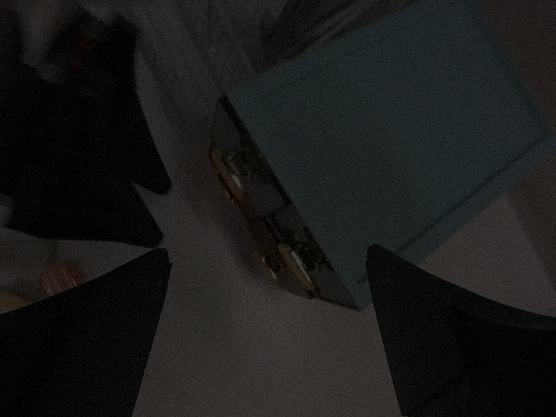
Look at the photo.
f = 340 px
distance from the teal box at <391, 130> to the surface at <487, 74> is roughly 10.9 cm
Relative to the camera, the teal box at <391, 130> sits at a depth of 24.2 cm.
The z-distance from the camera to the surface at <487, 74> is 27.4 cm.
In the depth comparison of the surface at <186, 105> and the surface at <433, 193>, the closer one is the surface at <433, 193>.
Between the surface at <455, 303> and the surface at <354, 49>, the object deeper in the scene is the surface at <354, 49>.
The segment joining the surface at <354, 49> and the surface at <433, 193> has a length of 11.7 cm.
